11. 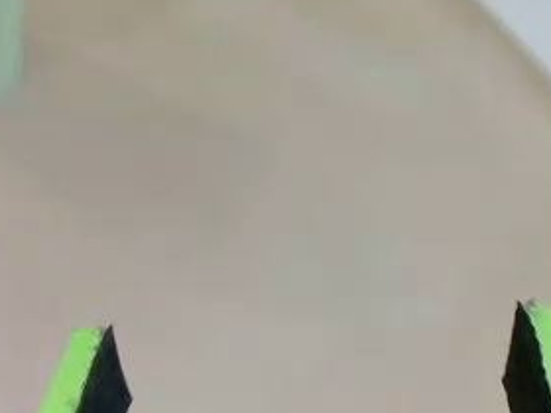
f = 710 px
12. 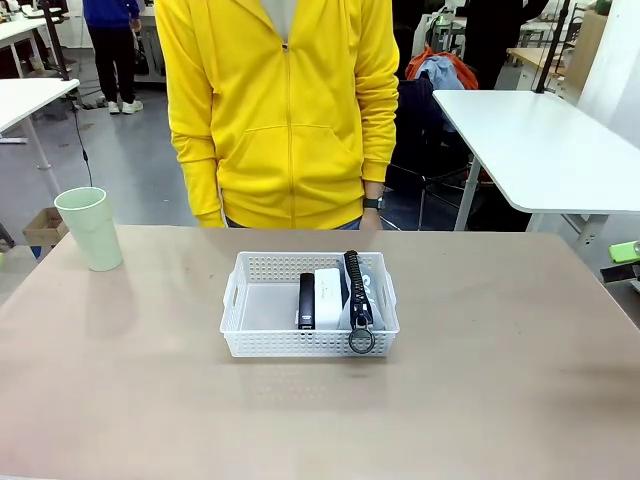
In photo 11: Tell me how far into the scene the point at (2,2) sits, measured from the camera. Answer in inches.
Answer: Around 11.4 inches.
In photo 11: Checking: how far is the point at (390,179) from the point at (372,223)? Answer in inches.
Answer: Around 1.2 inches.
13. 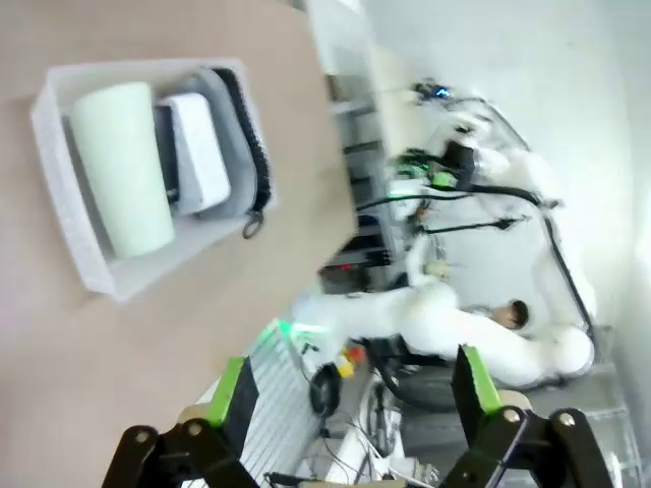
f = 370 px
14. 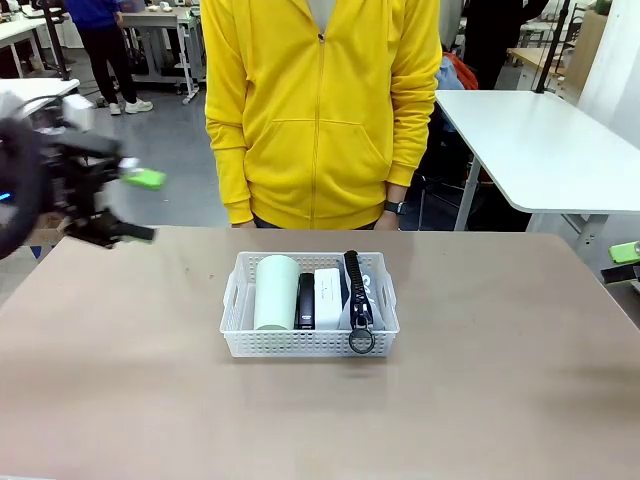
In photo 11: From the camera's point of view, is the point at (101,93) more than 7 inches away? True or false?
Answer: True.
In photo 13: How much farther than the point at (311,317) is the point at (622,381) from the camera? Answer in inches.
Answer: Around 62.0 inches.
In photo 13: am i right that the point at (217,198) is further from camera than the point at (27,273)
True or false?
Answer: True.
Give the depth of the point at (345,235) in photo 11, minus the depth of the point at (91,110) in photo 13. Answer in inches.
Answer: 4.4 inches.
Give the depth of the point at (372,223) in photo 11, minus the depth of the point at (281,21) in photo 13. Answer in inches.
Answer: -12.0 inches.
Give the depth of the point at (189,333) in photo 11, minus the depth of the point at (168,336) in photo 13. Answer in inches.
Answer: -2.9 inches.
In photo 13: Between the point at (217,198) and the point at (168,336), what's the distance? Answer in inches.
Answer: Around 7.0 inches.
